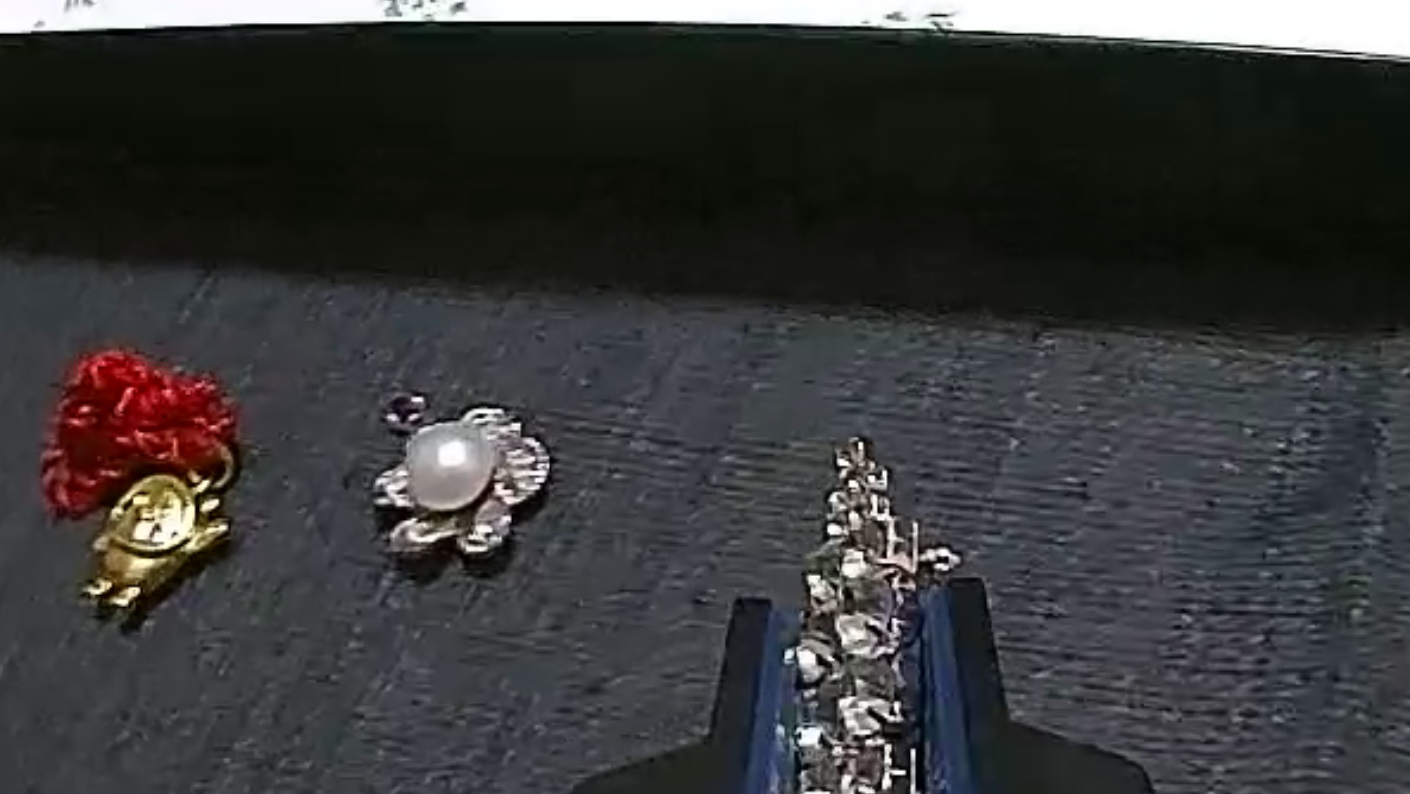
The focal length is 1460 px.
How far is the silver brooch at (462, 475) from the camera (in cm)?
16.5
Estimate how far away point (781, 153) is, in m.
0.17
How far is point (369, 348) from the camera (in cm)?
17.9
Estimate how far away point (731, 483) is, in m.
0.16
